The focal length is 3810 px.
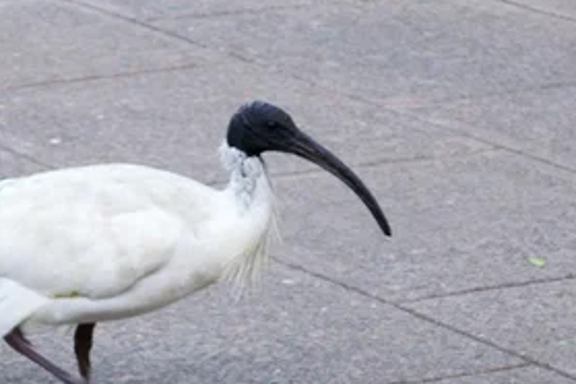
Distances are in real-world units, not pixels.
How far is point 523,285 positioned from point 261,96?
3.28 meters

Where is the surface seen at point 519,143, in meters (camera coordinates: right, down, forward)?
(0.88, -0.18, 14.43)

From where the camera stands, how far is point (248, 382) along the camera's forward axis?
10642mm

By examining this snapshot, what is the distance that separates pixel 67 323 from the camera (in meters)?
9.75

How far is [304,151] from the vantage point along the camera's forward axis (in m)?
9.87

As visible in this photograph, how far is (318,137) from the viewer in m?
14.3

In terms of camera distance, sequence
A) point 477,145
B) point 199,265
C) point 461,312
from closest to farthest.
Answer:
point 199,265 < point 461,312 < point 477,145

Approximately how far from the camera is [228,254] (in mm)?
9730

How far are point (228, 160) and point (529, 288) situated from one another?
2320 millimetres

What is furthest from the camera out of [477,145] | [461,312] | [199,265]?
[477,145]

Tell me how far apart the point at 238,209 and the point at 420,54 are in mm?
6548

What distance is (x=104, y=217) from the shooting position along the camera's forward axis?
31.6ft

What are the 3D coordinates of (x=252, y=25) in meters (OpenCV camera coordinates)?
(-0.15, -0.73, 16.83)

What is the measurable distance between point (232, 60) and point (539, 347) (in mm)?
4941

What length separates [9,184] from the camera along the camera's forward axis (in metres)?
9.94

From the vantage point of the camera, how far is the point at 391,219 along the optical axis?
42.5 ft

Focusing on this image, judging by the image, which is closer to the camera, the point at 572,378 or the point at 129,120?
the point at 572,378

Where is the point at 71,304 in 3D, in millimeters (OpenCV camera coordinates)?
(-547, 284, 9616)

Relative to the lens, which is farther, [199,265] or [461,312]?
[461,312]

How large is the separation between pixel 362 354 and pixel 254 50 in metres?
5.28

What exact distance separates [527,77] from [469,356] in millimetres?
4922

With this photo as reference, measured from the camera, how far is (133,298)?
9.65 metres

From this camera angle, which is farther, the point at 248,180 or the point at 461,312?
the point at 461,312
